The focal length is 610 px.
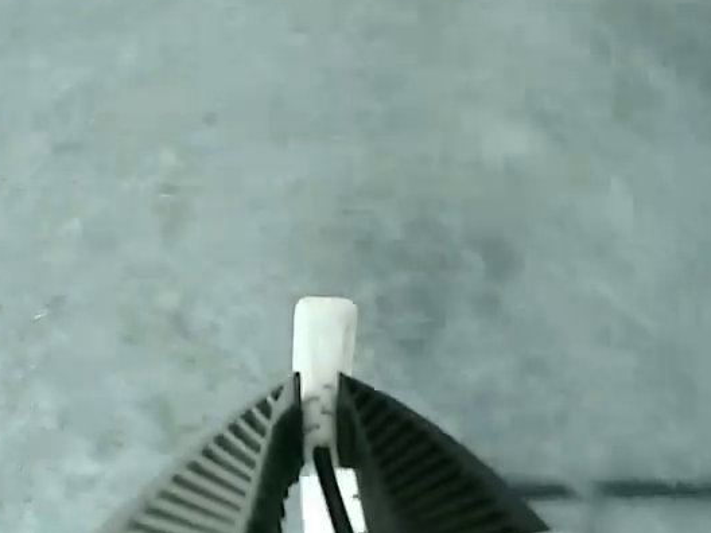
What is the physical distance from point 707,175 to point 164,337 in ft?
0.666

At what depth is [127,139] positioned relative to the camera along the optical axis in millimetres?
247

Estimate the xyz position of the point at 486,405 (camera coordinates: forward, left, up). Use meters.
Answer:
(0.211, -0.046, -0.049)

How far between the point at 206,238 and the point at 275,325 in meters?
0.043

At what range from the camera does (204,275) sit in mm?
236

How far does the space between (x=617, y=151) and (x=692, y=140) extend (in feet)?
0.080

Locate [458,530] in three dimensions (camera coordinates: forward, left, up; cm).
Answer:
(8.0, -1.4, -3.5)

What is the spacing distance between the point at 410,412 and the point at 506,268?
0.376 feet

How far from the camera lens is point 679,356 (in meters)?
0.201

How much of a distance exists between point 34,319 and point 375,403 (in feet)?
0.609

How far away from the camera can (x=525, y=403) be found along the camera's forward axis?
0.209m

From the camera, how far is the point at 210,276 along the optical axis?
0.235 m

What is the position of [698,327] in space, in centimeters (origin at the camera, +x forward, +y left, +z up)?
(20.1, -11.4, -2.0)

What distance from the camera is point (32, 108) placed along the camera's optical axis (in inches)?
10.09

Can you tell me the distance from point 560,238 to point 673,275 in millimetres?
39

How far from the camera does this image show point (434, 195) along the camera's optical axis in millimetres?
221

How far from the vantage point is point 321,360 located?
13.3 centimetres

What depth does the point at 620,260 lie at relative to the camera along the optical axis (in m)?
0.207
